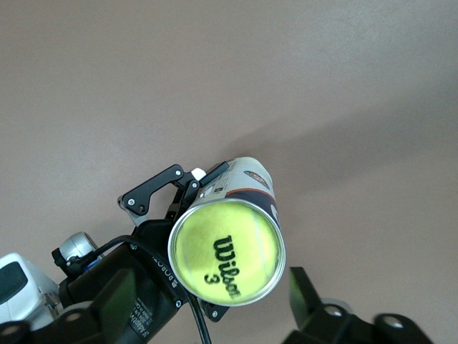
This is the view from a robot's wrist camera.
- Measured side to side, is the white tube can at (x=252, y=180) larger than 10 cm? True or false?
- False
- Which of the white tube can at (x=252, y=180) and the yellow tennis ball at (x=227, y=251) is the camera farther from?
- The white tube can
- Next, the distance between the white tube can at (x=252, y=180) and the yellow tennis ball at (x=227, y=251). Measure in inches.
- About 2.4 in
